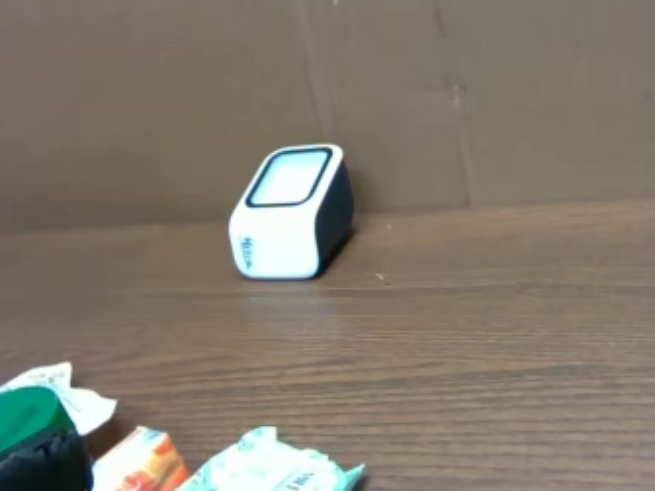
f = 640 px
### How distant is the spot at 229,441 from the spot at 315,4? (Unit: centimeters) A rough figure will do. Format: JSON
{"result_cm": 42}

### the spot at 587,388 or the spot at 57,329 nearer to camera
Format: JSON
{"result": "spot at 587,388"}

### Of the spot at 149,253 and the spot at 591,44, which sits deeper in the scene? Format: JSON
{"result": "spot at 149,253"}

### The spot at 315,4 closer than the spot at 566,343? Format: JSON
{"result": false}

### Work out how far the spot at 229,441 is from the camera's viewpoint. (Unit: centimeters) A rough figure will do. Format: JSON
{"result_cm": 41}

